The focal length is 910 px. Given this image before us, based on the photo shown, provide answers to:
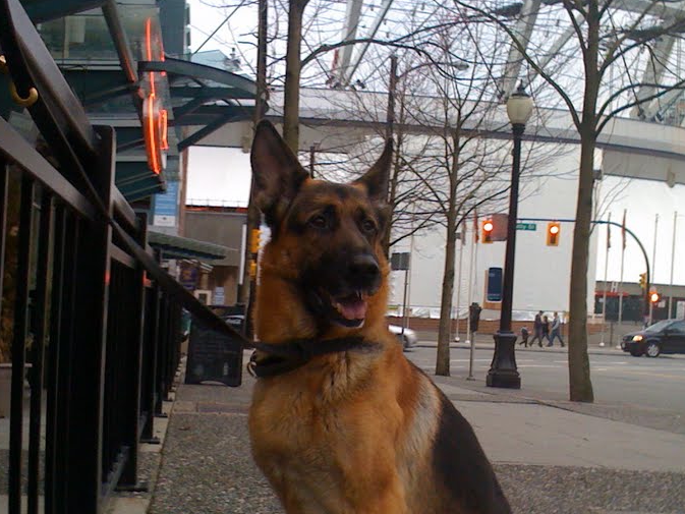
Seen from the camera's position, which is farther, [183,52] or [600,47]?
[183,52]

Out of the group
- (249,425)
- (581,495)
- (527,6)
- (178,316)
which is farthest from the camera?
(527,6)

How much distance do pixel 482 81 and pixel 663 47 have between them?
4781mm

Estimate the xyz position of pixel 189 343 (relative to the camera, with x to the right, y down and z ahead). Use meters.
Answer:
(-2.47, 1.40, 14.84)

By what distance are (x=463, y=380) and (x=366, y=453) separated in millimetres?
18887

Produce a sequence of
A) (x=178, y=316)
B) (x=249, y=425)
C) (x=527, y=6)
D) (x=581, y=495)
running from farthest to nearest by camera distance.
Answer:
1. (x=527, y=6)
2. (x=178, y=316)
3. (x=581, y=495)
4. (x=249, y=425)

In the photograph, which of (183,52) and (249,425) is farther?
(183,52)

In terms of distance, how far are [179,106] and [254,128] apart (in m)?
20.3

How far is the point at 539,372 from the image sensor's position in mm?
28258

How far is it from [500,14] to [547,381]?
11.1 meters

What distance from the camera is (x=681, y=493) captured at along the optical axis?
6.98 metres

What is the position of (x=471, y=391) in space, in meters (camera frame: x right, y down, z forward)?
(2.43, 2.53, 16.91)

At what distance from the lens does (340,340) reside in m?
3.10

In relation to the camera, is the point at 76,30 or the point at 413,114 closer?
the point at 76,30

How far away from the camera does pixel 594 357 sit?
4339 centimetres

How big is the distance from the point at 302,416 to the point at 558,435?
8.16m

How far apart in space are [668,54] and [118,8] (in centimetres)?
983

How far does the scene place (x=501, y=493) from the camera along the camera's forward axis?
3.28 meters

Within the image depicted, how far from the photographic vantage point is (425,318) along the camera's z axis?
63413 mm

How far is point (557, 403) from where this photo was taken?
15.0 meters

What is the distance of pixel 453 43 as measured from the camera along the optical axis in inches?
759

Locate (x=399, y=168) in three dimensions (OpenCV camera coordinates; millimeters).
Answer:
(1443, -2231, 22960)

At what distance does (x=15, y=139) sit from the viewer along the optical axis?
2160 millimetres
